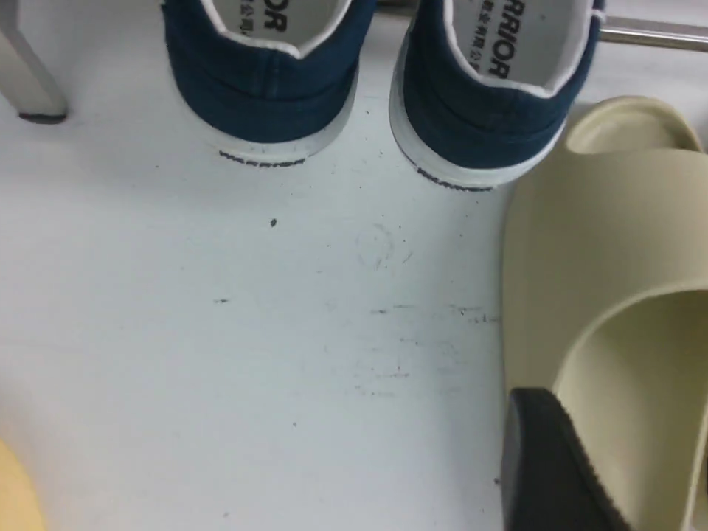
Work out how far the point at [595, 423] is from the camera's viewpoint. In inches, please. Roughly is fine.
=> It's roughly 13in from the lens.
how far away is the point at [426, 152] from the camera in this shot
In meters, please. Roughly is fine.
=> Looks like 0.25m.
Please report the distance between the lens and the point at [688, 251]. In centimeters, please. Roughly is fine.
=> The depth is 29cm.
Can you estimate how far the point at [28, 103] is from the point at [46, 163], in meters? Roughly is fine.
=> They're about 0.04m apart.
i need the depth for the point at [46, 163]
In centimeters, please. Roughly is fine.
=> Somewhere near 33cm.
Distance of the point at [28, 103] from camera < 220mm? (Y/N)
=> N
